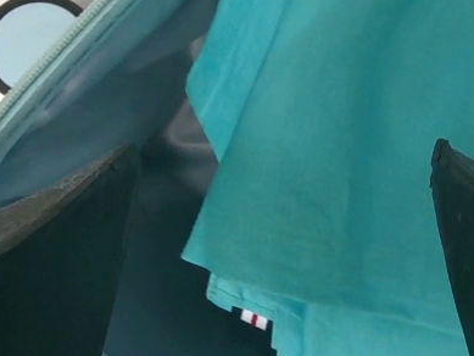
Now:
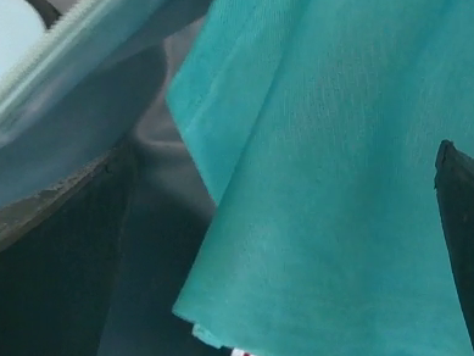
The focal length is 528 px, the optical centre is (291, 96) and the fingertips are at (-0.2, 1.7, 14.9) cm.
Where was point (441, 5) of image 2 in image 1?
out of view
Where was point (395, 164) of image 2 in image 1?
[383, 131]
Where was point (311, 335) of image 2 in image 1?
[301, 273]
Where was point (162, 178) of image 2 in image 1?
[188, 177]
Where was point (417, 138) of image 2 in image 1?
[397, 110]
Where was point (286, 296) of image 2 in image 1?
[278, 236]
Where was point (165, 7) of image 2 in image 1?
[184, 6]
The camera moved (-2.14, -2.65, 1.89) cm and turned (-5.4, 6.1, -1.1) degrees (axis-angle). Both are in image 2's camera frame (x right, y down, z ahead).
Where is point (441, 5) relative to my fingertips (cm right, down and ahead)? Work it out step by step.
In image 1: out of view, so can't triangulate
Depth by eye ~ 16.9 cm
Right of the camera = (x - centre x) * depth / focal length = (441 - 291) * 16.9 / 528 = 4.8 cm
Down from the camera = (y - centre y) * depth / focal length = (5 - 96) * 16.9 / 528 = -2.9 cm
From the fingertips = (right, down, depth) - fingertips = (4.8, -2.9, 16.9) - (-0.2, 1.7, 14.9) = (5.0, -4.6, 2.0) cm
If I closed now, would that point be between the fingertips? no
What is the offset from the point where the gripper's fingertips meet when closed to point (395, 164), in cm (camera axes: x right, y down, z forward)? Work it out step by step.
In image 1: (383, 131)
Lens distortion: small
Corrected for the turn = (383, 131) rotated by (5.4, -6.1, 1.1) degrees = (326, 82)
Parallax in y = 82 - 164 = -82 px
Pixels from centre = 82 - 96 = -14 px
Depth = (focal length * move down - pixels from centre * move ahead) / parallax = (528 * (-2.65) - (-14) * 1.89) / (-82) = (-1399.2 - (-26.46)) / (-82) = -1372.74 / (-82) = 16.7 cm
Right of the camera = (x - centre x) * depth / focal length = (395 - 291) * 16.7 / 528 = 3.3 cm
Down from the camera = (y - centre y) * depth / focal length = (164 - 96) * 16.7 / 528 = 2.2 cm
From the fingertips = (right, down, depth) - fingertips = (3.3, 2.2, 16.7) - (-0.2, 1.7, 14.9) = (3.5, 0.5, 1.8) cm
If I closed now, would that point be between the fingertips? maybe
